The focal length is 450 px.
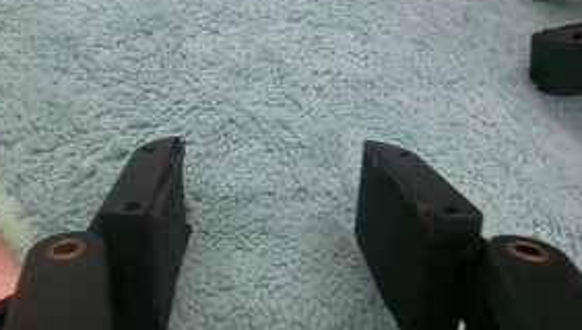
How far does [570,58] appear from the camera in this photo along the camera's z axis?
151 millimetres

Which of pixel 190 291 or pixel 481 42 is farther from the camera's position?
pixel 481 42

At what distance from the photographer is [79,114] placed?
0.324 feet

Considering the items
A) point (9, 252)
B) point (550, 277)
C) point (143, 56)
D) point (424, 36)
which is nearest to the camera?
point (550, 277)

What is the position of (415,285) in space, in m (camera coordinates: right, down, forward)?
(0.020, 0.020, 0.074)

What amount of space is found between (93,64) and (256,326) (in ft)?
0.24

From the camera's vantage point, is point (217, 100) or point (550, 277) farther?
point (217, 100)

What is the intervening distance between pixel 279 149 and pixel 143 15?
53mm

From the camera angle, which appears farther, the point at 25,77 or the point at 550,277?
the point at 25,77

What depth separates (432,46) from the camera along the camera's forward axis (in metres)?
0.16

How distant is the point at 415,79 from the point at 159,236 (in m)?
0.10

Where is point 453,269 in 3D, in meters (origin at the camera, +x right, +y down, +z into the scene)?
(0.025, 0.017, 0.073)

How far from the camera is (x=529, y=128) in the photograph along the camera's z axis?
5.93 inches

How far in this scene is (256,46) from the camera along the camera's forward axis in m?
0.13

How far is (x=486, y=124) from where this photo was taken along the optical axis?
0.14 m

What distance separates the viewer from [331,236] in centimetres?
10.4

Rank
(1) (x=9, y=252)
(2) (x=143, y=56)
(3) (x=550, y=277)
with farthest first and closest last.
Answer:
1. (2) (x=143, y=56)
2. (1) (x=9, y=252)
3. (3) (x=550, y=277)

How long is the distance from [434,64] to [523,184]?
47mm

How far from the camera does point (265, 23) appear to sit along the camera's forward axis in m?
0.14

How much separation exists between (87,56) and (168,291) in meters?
0.06

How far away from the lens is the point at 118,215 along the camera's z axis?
2.62 inches

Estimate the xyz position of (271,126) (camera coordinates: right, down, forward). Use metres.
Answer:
(-0.005, -0.010, 0.115)

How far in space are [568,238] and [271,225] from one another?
0.09 metres
